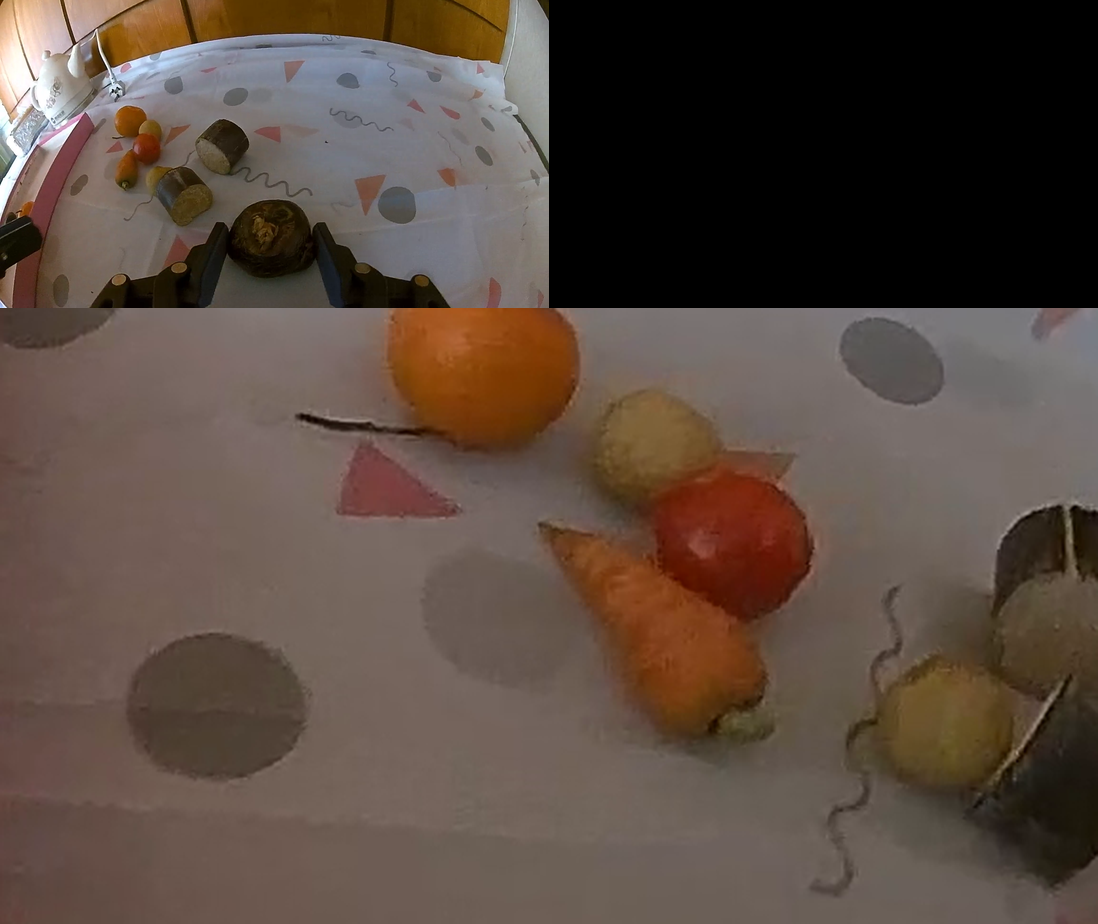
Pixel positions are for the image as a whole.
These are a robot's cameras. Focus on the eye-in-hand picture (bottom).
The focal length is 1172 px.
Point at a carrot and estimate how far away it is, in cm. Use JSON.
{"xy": [669, 649], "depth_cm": 20.4}
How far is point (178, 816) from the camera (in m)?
0.174
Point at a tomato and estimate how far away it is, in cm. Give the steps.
Position in the image: (731, 540)
Edge pixels: (675, 481), (791, 596)
Size in the image = sqrt((791 - 675)^2 + (596 - 481)^2) = 163 px
Physical size: about 3.1 cm
Depth = focal length * physical size / size in the image = 1172 * 3.1 / 163 = 22.3 cm
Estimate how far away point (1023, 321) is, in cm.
32.8
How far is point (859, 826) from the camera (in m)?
0.205
